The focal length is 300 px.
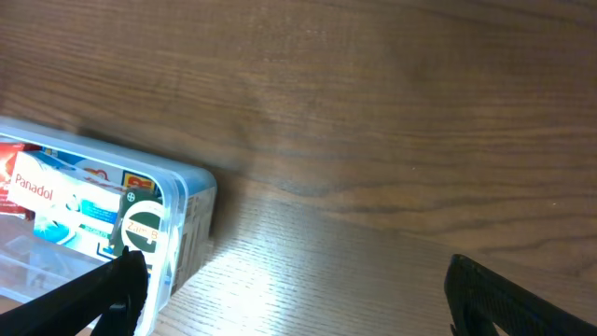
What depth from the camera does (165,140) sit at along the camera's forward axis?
321 mm

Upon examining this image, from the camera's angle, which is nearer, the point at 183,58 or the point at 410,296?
the point at 410,296

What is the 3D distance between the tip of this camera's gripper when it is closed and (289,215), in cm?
20.5

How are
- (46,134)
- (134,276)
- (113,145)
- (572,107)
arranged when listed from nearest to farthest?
(134,276) < (572,107) < (46,134) < (113,145)

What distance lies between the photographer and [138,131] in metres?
0.33

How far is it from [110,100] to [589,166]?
459 mm

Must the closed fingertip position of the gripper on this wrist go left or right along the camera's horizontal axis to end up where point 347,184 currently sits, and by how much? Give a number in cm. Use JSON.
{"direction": "right", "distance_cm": 4.9}

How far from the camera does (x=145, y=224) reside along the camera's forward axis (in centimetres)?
26.9

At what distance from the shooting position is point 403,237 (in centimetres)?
27.9

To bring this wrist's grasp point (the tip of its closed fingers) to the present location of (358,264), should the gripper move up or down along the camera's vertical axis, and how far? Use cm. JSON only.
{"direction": "down", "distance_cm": 5.8}

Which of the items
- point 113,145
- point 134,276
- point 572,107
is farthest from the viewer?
point 113,145

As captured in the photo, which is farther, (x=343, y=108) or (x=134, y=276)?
(x=343, y=108)

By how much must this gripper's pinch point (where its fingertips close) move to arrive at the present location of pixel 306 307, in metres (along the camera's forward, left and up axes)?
(0.206, -0.011, -0.106)

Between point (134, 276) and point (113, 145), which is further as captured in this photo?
point (113, 145)

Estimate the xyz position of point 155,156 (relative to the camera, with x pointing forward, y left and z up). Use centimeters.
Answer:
(32.0, 14.9, 1.1)

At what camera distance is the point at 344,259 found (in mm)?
291

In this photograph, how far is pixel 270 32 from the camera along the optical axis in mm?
291

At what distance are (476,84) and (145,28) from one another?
12.97 inches

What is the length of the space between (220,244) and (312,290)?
0.11 meters

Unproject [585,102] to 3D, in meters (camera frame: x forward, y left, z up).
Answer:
(0.244, -0.235, 0.052)

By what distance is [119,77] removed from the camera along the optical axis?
0.33 meters

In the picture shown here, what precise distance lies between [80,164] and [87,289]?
0.28 m

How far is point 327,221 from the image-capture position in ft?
0.96

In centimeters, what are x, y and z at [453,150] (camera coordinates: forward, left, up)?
(26.6, -13.9, 1.4)

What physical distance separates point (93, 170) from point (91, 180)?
0.01 meters

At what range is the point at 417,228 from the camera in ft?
0.90

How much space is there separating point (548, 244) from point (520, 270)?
3.2cm
